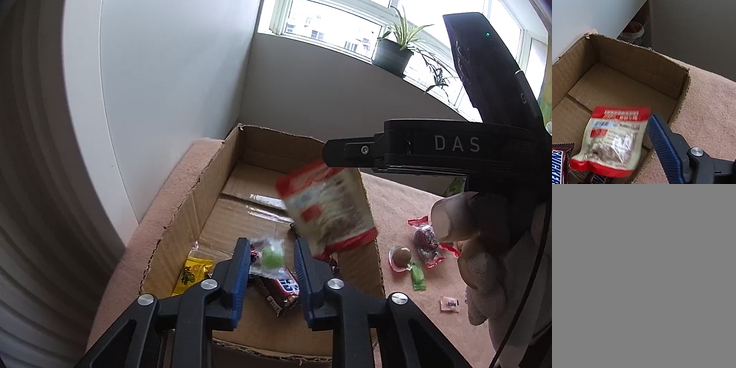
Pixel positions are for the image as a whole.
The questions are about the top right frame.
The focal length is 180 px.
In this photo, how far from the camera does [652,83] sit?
0.25 meters

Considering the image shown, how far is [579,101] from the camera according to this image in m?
0.24

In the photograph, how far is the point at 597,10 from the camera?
1.206ft

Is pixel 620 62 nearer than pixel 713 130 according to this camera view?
No

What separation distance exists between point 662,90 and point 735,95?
0.12 metres

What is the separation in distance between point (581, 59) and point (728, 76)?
74.1 cm

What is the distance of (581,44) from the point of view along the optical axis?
0.779ft

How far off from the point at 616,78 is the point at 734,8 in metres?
0.52

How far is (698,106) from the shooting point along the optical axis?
0.24 m

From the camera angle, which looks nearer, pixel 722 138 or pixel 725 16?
pixel 722 138

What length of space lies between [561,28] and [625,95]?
17.8 centimetres

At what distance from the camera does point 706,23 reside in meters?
0.63

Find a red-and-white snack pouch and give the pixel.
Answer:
[614, 143]

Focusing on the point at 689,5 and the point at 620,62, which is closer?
the point at 620,62

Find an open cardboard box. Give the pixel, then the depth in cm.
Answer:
[566, 71], 23.5 cm

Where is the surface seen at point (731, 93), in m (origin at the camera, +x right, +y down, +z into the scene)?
(0.135, 0.006, 0.249)

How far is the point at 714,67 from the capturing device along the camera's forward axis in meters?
0.80

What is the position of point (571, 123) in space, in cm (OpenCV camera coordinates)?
(-9.8, 4.6, 23.0)

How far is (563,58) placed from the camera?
0.22 meters
